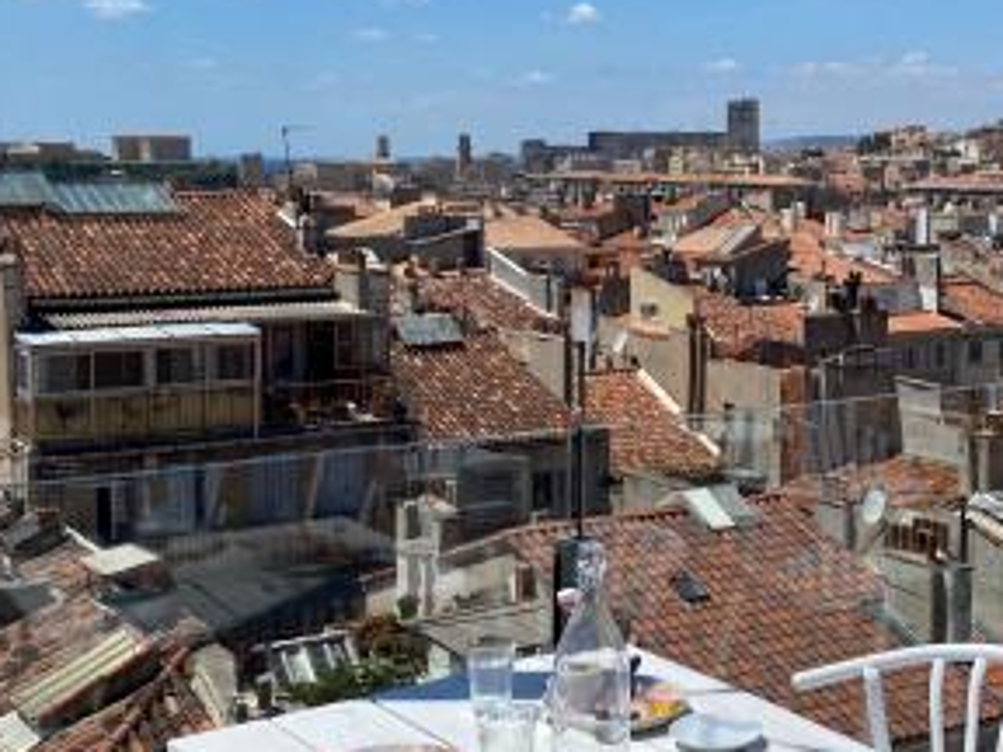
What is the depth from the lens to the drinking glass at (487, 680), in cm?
212.5
